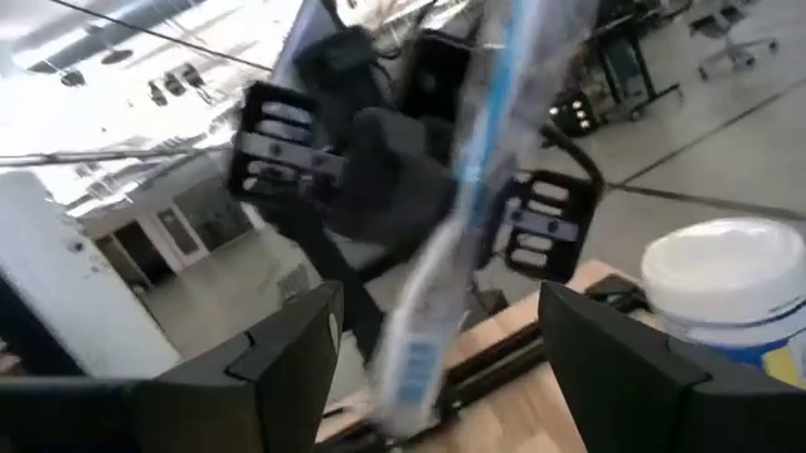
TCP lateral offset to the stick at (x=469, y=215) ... Right 1 centimetre.
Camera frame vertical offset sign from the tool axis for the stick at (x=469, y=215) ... Up.
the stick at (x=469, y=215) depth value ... 13 centimetres.
